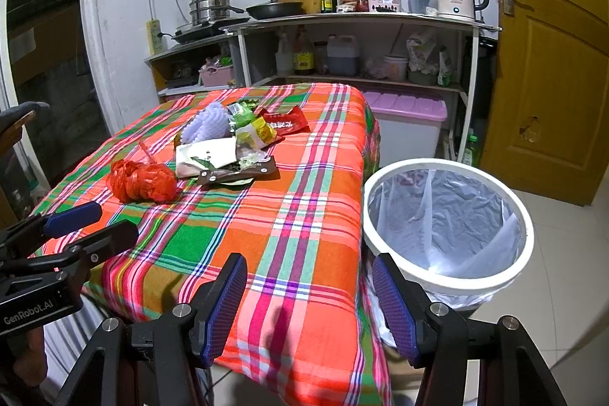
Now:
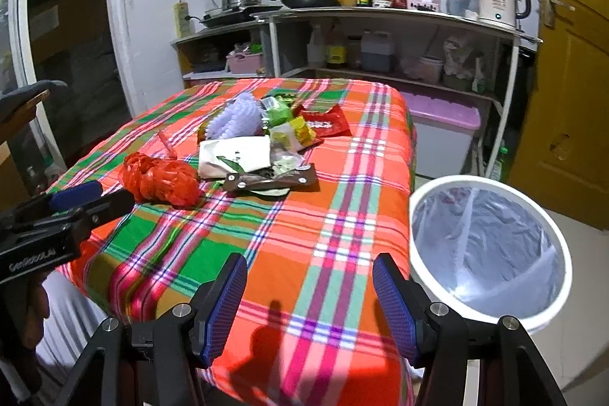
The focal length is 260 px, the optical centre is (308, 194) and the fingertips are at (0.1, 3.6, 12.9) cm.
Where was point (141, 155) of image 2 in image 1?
[126, 161]
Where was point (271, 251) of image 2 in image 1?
[238, 228]
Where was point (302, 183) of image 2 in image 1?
[263, 173]
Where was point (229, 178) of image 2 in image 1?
[202, 174]
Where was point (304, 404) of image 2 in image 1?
[269, 353]
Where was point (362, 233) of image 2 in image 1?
[315, 208]
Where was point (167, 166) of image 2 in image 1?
[149, 168]
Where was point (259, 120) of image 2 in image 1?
[227, 125]
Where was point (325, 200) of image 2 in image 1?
[285, 185]
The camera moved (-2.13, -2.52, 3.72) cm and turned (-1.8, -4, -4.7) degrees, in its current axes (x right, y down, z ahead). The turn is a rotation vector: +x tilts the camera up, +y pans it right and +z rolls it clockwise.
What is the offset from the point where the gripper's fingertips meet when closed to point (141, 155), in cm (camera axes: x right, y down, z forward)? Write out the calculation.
Same point in image 1: (126, 161)
Lens distortion: too large to triangulate
Estimated depth: about 25.3 cm
Right of the camera: about -19.2 cm
Down from the camera: about -4.4 cm
Offset = (right, down, depth) - fingertips = (-19.2, -4.4, 25.3) - (0.1, 3.6, 12.9) = (-19.3, -8.0, 12.4) cm
Between the fingers? no
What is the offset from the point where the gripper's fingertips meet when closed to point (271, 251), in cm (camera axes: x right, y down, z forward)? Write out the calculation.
Same point in image 1: (238, 228)
Lens distortion: small
With the camera's turn undone = (238, 228) rotated by (1.8, 4, 4.7) degrees = (255, 214)
Shift in y = 214 - 251 = -37 px
Pixels from centre = 214 - 194 = 20 px
Depth = (focal length * move down - pixels from centre * move ahead) / shift = (260 * (-2.52) - 20 * 3.72) / (-37) = (-655.2 - 74.4) / (-37) = -729.6 / (-37) = 19.7 cm
Right of the camera: about -2.8 cm
Down from the camera: about 4.5 cm
Offset = (right, down, depth) - fingertips = (-2.8, 4.5, 19.7) - (0.1, 3.6, 12.9) = (-2.9, 0.9, 6.8) cm
Between the fingers? no
